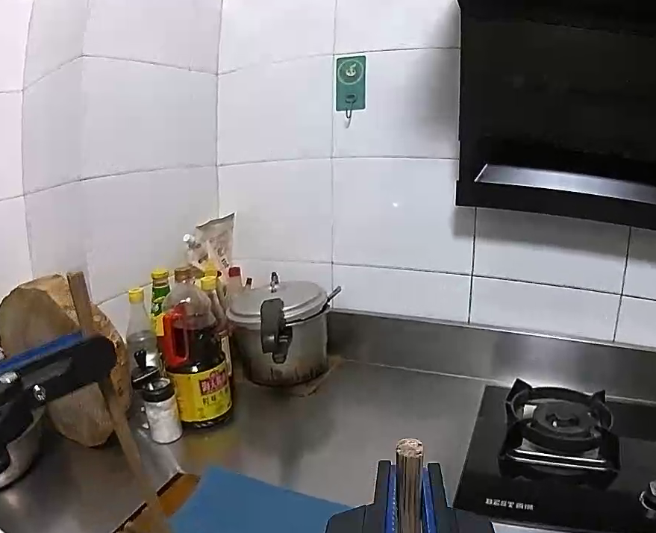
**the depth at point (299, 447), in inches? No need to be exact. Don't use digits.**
twenty-nine inches

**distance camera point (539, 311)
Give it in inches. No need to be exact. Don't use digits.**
thirty-six inches

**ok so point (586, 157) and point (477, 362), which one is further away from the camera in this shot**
point (477, 362)

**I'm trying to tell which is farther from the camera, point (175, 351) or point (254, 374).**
point (254, 374)

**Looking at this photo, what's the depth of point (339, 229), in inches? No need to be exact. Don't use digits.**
forty-two inches

